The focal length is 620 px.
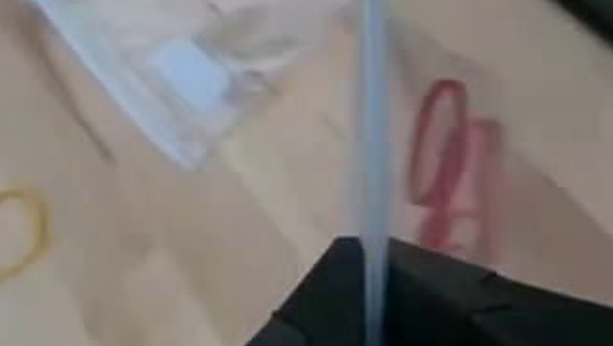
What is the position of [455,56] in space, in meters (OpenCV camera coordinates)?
(0.060, -0.047, 0.250)

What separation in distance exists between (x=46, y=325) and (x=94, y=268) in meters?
0.030

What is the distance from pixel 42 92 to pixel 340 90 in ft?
0.483

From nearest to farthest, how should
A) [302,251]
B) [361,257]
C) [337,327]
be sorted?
1. [337,327]
2. [361,257]
3. [302,251]

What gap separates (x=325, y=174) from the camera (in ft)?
0.815

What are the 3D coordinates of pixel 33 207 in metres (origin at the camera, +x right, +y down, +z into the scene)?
(-0.123, 0.015, 0.277)

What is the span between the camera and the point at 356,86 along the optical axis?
0.841 ft

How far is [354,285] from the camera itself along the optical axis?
84mm

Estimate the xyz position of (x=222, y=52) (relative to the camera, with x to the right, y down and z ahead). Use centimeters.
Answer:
(-3.8, -5.5, 27.9)

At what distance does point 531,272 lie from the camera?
21.8cm

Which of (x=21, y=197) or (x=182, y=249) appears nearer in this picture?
(x=182, y=249)

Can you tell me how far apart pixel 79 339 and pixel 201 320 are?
5.3 cm

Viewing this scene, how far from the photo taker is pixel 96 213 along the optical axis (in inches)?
10.57

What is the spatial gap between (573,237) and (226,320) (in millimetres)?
131

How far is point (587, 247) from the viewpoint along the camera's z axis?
216 millimetres

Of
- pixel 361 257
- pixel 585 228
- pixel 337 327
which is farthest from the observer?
pixel 585 228

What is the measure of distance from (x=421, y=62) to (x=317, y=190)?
6.8 cm

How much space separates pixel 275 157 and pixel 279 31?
60 mm

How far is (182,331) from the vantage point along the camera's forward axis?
9.55 inches

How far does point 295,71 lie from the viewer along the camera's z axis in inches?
10.48

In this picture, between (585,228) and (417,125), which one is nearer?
(585,228)

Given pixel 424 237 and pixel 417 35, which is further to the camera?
pixel 417 35

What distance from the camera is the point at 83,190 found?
27.4 centimetres
